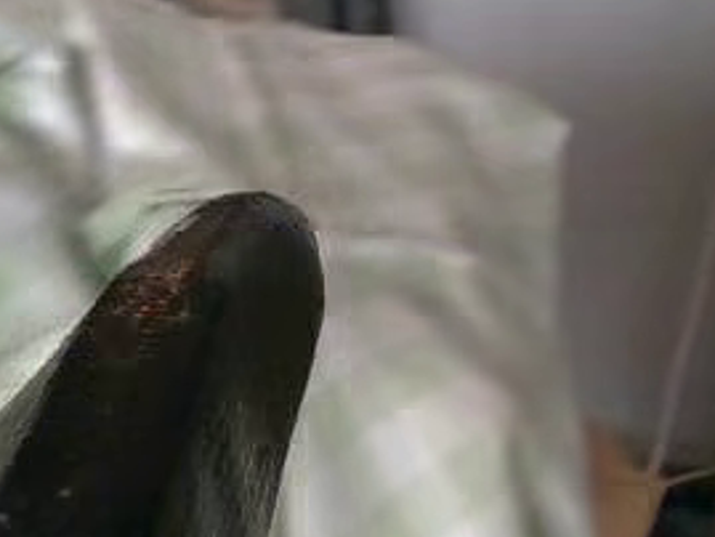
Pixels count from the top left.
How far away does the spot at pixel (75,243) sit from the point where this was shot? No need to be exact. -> Roughly 24 cm
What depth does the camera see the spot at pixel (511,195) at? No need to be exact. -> Roughly 33 cm
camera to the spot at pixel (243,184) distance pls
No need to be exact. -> Roughly 26 cm
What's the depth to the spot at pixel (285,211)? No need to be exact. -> Roughly 11 cm
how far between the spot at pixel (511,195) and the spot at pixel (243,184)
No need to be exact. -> Roughly 10 cm
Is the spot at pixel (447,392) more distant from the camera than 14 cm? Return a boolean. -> True
